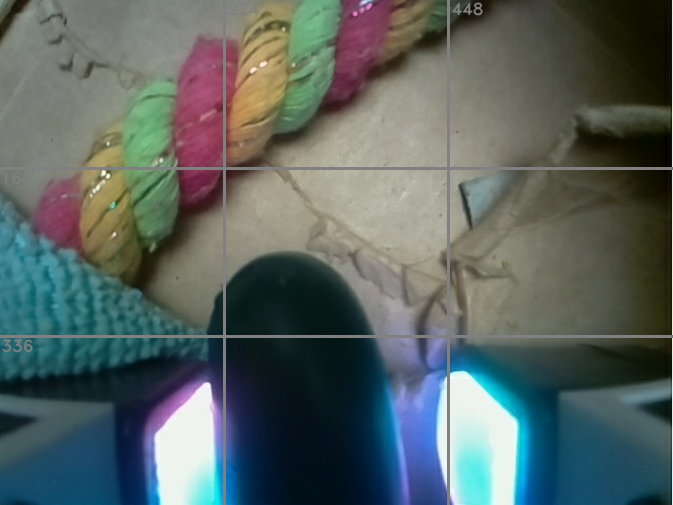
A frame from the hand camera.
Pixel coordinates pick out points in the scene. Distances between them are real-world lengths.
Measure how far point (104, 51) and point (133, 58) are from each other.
Approximately 0.5 centimetres.

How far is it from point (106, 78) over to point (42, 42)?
Approximately 1.5 centimetres.

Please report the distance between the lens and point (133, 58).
Approximately 5.4 centimetres.

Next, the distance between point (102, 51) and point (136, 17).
Approximately 0.8 centimetres.

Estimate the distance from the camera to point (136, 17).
Approximately 5.4 centimetres.

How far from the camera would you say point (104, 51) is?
Approximately 5.4 centimetres.

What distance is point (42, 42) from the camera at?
Approximately 5.4 centimetres.

